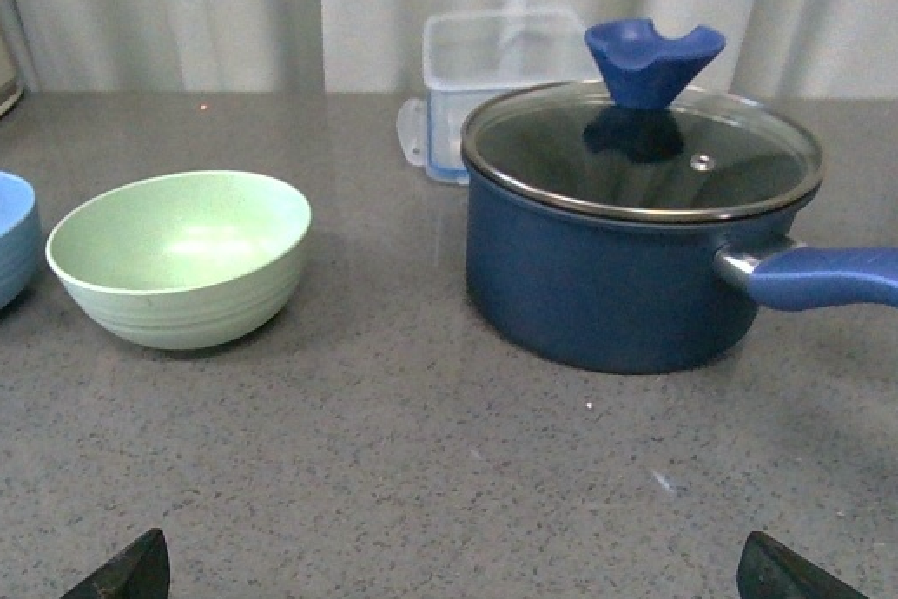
How much space is there between your fingertips and the green bowl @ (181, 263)? Answer in inches. No need to be exact.
14 inches
